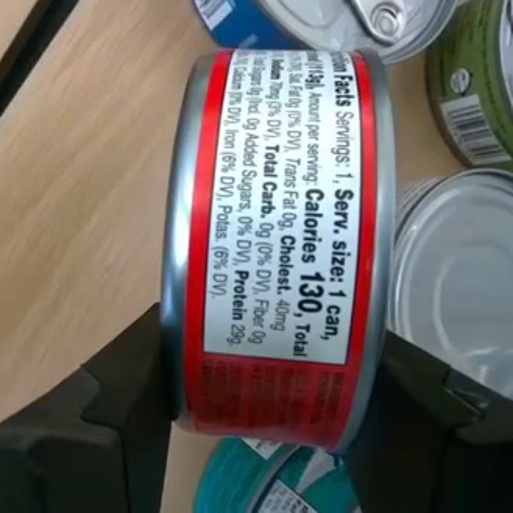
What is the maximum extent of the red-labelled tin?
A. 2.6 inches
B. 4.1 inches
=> A
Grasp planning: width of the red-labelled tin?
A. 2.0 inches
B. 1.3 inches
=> B
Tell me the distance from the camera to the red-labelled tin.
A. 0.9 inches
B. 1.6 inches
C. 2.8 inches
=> C
